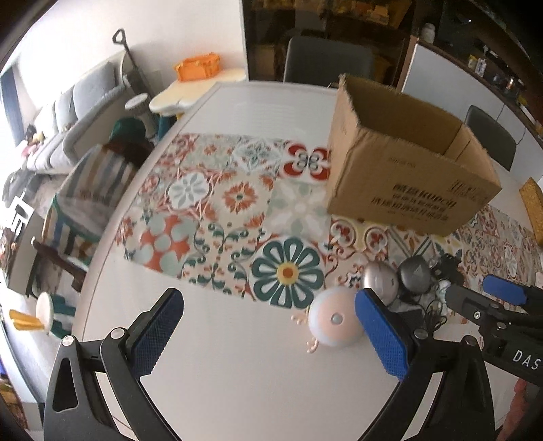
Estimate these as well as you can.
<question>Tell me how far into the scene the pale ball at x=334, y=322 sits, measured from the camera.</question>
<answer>7.6 inches.</answer>
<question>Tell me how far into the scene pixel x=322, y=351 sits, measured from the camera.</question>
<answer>8.2 inches.</answer>
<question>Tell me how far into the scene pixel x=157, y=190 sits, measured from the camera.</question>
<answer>12.8 inches.</answer>
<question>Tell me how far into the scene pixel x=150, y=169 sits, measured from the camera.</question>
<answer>13.8 inches.</answer>
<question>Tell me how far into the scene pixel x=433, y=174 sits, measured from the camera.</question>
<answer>6.5 inches.</answer>
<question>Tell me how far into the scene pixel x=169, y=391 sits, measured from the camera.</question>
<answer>7.2 inches.</answer>
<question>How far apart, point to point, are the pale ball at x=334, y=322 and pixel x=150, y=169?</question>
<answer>15.9 inches.</answer>
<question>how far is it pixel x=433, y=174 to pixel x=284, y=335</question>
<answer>9.7 inches.</answer>
